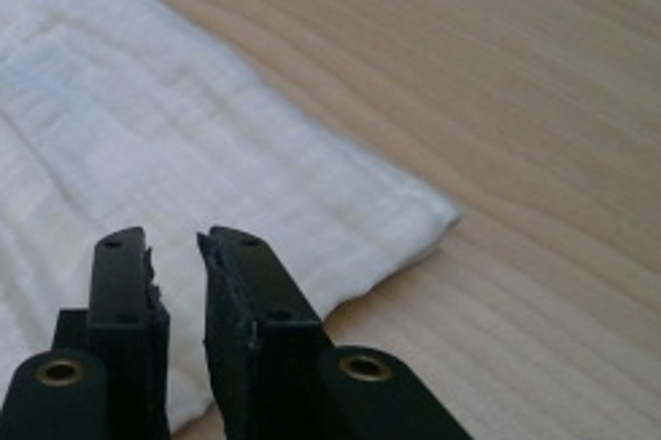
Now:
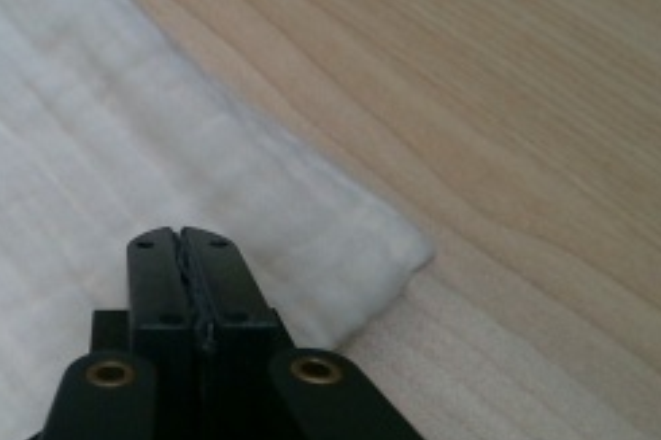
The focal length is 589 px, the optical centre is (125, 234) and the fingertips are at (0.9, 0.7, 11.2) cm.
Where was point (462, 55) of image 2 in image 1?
[468, 87]
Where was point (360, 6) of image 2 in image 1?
[390, 55]
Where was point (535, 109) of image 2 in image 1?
[525, 123]
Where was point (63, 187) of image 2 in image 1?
[186, 175]
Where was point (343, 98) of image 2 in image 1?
[385, 115]
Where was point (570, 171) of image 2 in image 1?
[552, 164]
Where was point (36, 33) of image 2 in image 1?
[161, 74]
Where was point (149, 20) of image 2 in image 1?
[246, 64]
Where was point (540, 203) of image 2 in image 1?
[534, 185]
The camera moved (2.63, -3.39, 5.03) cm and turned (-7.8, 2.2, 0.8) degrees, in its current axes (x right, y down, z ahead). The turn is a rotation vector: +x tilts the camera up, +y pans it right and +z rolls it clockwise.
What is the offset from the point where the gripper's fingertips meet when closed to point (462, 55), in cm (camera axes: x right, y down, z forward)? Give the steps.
Match in image 1: (468, 87)
Lens distortion: small
With the camera's turn undone = (468, 87) rotated by (7.8, -2.2, -0.8) degrees = (450, -2)
Disparity in y = -2 - 55 = -57 px
Pixels from centre = -2 - 234 = -236 px
Depth = (focal length · move down - pixels from centre · move ahead) / disparity = (589 · (-3.39) - (-236) · 5.03) / (-57) = (-1996.71 - (-1187.08)) / (-57) = -809.63 / (-57) = 14.2 cm
Right of the camera = (x - centre x) · depth / focal length = (462 - 125) · 14.2 / 589 = 8.1 cm
Down from the camera = (y - centre y) · depth / focal length = (55 - 234) · 14.2 / 589 = -4.3 cm
From the fingertips = (right, down, depth) - fingertips = (8.1, -4.3, 14.2) - (0.9, 0.7, 11.2) = (7.2, -5.0, 3.0) cm
If I closed now, would that point be between the fingertips? no
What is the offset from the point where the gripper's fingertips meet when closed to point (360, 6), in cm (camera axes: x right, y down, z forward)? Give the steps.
Match in image 1: (390, 55)
Lens distortion: small
With the camera's turn undone = (390, 55) rotated by (7.8, -2.2, -0.8) degrees = (373, -37)
Disparity in y = -37 - 6 = -43 px
Pixels from centre = -37 - 234 = -271 px
Depth = (focal length · move down - pixels from centre · move ahead) / disparity = (589 · (-3.39) - (-271) · 5.03) / (-43) = (-1996.71 - (-1363.13)) / (-43) = -633.58 / (-43) = 14.7 cm
Right of the camera = (x - centre x) · depth / focal length = (360 - 125) · 14.7 / 589 = 5.9 cm
Down from the camera = (y - centre y) · depth / focal length = (6 - 234) · 14.7 / 589 = -5.7 cm
From the fingertips = (right, down, depth) - fingertips = (5.9, -5.7, 14.7) - (0.9, 0.7, 11.2) = (5.0, -6.4, 3.5) cm
If I closed now, would that point be between the fingertips? no
